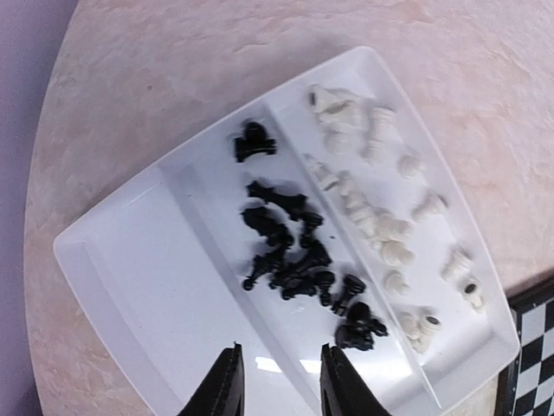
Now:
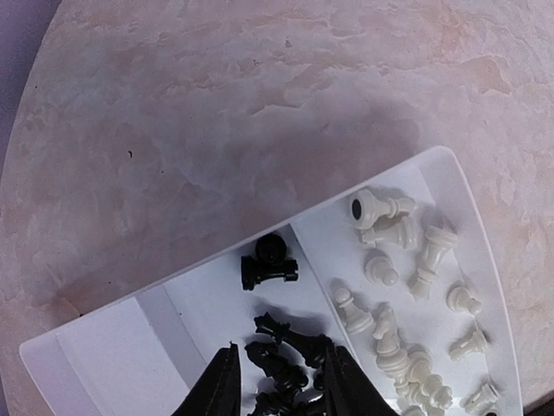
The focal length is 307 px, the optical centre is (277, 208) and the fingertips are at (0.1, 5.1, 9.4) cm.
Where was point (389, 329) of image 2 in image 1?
[353, 188]
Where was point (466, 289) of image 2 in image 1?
[415, 161]
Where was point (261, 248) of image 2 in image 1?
[248, 131]
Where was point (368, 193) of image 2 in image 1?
[320, 88]
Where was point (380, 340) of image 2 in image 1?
[346, 196]
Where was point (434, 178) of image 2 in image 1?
[369, 77]
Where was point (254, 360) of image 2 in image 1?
[249, 221]
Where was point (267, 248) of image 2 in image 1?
[252, 130]
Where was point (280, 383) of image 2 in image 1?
[271, 239]
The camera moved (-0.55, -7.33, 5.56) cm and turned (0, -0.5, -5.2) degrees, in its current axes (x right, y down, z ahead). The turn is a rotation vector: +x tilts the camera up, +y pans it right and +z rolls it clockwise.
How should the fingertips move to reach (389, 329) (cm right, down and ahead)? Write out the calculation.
Same point in image 1: (353, 188)
Lens distortion: too large to triangulate
Depth by eye ≈ 14.8 cm
Right of the camera ≈ 6.0 cm
Down from the camera ≈ 6.5 cm
From the fingertips = (right, down, depth) - fingertips = (6.0, 6.5, 14.8) - (0.1, 5.1, 9.4) = (5.9, 1.4, 5.4) cm
Between the fingers? no
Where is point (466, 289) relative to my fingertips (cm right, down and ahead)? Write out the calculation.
Same point in image 1: (415, 161)
Lens distortion: too large to triangulate
Depth by eye ≈ 15.1 cm
Right of the camera ≈ 11.0 cm
Down from the camera ≈ 4.7 cm
From the fingertips = (right, down, depth) - fingertips = (11.0, 4.7, 15.1) - (0.1, 5.1, 9.4) = (10.9, -0.4, 5.7) cm
Between the fingers? no
